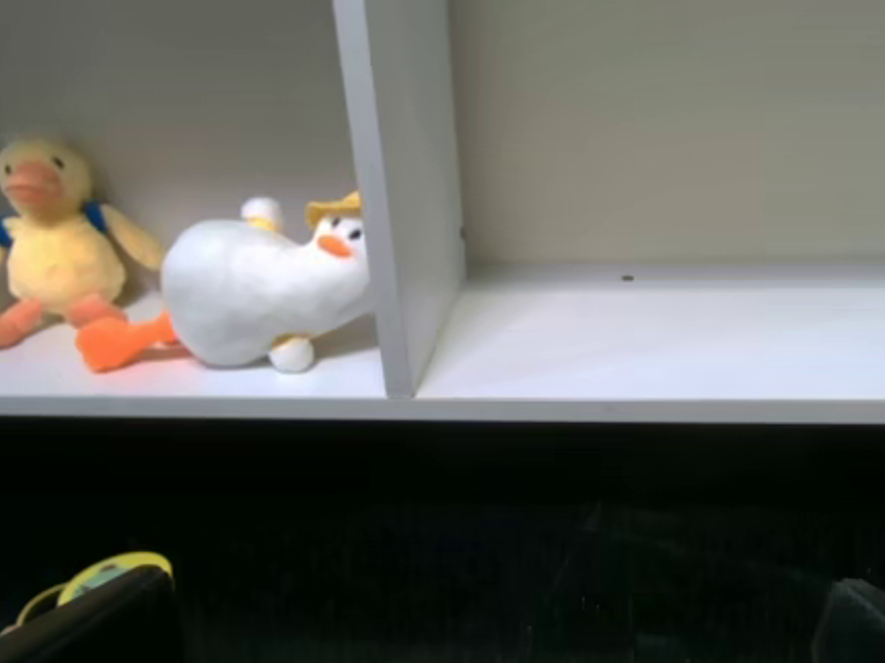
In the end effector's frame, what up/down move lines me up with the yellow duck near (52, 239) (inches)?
Down by 1.8 inches
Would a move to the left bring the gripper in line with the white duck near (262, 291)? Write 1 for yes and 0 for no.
1
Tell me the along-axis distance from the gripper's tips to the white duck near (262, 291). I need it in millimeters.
~237 millimeters
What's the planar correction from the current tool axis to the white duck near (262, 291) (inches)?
Left by 4.8 inches, down by 1.8 inches
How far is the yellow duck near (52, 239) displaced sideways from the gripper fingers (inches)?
Left by 11.0 inches
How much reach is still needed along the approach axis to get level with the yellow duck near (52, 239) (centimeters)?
~32.2 centimeters
